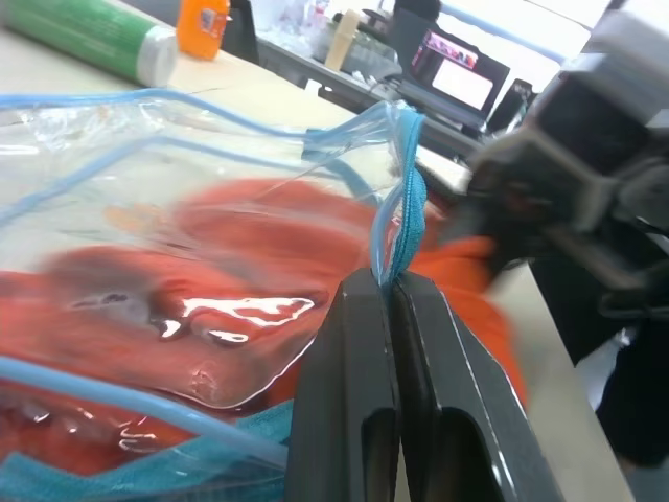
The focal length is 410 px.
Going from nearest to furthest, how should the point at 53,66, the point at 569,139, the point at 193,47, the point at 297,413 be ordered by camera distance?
the point at 297,413 → the point at 569,139 → the point at 53,66 → the point at 193,47

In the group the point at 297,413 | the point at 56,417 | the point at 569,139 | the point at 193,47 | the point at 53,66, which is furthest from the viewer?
the point at 193,47

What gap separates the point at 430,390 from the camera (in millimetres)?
61

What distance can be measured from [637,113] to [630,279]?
0.07m

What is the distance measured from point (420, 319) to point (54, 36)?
45.4 cm

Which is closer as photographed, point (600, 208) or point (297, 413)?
point (297, 413)

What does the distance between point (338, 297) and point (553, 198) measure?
135 mm

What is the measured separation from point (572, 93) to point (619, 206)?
4.9 cm

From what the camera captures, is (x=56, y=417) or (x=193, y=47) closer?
(x=56, y=417)

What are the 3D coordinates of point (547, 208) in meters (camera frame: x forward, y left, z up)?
(0.175, -0.091, 0.019)

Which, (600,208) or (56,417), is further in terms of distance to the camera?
(600,208)

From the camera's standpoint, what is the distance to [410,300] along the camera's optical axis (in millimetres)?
75

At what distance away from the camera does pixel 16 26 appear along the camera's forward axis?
0.37 m

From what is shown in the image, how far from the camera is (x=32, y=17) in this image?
0.36 m

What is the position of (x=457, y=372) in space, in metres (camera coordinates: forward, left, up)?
(0.062, -0.019, -0.018)

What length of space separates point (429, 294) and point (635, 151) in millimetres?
128

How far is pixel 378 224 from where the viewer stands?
10.0 cm

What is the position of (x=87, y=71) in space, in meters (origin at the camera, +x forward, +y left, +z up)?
(0.366, 0.222, 0.163)

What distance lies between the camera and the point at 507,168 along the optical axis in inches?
7.00

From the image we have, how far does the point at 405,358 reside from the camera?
0.07 metres

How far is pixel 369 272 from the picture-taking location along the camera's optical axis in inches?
3.45

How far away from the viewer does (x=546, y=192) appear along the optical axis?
173 millimetres
